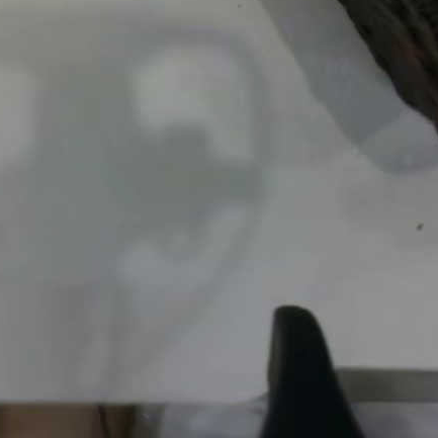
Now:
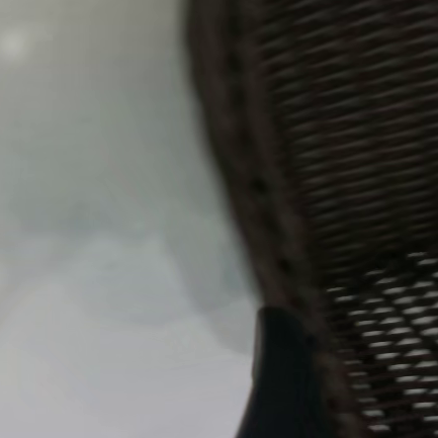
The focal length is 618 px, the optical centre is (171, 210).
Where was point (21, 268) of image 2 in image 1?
[202, 143]
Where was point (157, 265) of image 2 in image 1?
[302, 117]
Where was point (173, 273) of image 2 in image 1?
[316, 121]
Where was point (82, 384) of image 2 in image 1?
[269, 226]
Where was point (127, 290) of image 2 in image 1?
[284, 143]
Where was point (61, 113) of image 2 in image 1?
[201, 17]
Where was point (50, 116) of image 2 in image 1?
[194, 21]
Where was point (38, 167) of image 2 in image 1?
[195, 62]
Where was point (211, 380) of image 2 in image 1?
[372, 204]
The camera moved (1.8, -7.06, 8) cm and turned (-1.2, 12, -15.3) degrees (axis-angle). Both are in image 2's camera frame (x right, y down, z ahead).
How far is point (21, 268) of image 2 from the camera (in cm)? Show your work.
Same point in image 1: (202, 143)
Lens distortion: small
Without the rotation = (202, 143) rotated by (1.2, -12, 15.3) degrees = (92, 123)
Disparity in y = 123 - 268 = -145 px
Pixels from centre = 123 - 210 = -87 px
Depth = (focal length * move down - pixels from centre * move ahead) / disparity = (618 * (-7.06) - (-87) * 8) / (-145) = (-4363.08 - (-696)) / (-145) = -3667.08 / (-145) = 25.3 cm
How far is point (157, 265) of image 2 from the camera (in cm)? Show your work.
Same point in image 1: (302, 117)
Lens distortion: small
Without the rotation = (302, 117) rotated by (1.2, -12, 15.3) degrees = (193, 126)
Disparity in y = 126 - 265 = -139 px
Pixels from centre = 126 - 210 = -84 px
Depth = (focal length * move down - pixels from centre * move ahead) / disparity = (618 * (-7.06) - (-84) * 8) / (-139) = (-4363.08 - (-672)) / (-139) = -3691.08 / (-139) = 26.6 cm
